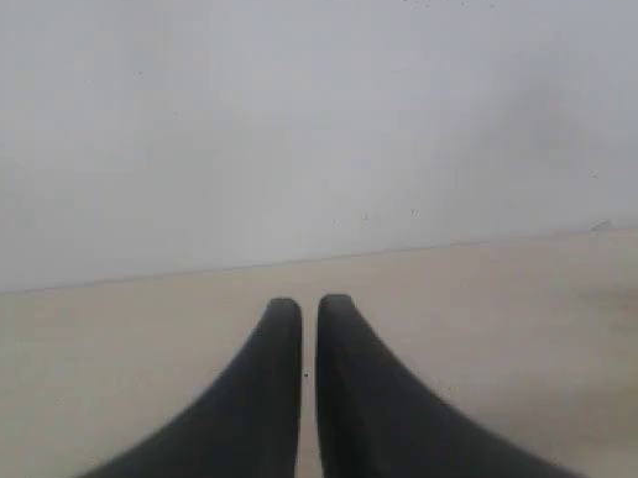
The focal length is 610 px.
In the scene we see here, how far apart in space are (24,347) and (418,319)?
0.367m

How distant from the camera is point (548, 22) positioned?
24.58 inches

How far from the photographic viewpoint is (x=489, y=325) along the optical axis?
0.560m

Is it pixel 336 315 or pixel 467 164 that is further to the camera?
pixel 467 164

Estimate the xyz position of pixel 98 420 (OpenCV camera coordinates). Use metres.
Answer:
(-0.166, 0.136, 0.468)

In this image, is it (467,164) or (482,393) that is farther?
(467,164)

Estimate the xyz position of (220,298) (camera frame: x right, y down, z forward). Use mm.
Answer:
(-103, 62, 638)

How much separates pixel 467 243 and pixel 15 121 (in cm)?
51.7

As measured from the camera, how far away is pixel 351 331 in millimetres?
100

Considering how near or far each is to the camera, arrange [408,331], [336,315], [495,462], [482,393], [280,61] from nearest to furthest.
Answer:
1. [495,462]
2. [336,315]
3. [482,393]
4. [408,331]
5. [280,61]

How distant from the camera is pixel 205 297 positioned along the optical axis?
643 millimetres

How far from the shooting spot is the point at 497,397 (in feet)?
1.530

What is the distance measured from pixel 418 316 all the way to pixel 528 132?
0.825 ft

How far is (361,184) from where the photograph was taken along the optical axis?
0.682 m

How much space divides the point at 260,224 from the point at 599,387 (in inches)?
14.80

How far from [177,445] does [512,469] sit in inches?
1.34

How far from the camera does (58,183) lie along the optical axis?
0.655 meters

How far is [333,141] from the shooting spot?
65.9cm

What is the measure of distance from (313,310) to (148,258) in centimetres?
21.9

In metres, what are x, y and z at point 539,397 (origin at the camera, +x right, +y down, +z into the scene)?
(0.163, 0.116, 0.465)

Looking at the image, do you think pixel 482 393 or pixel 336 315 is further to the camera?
pixel 482 393

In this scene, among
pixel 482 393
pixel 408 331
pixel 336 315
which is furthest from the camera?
pixel 408 331

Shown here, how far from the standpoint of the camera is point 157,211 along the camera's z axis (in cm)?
67.7
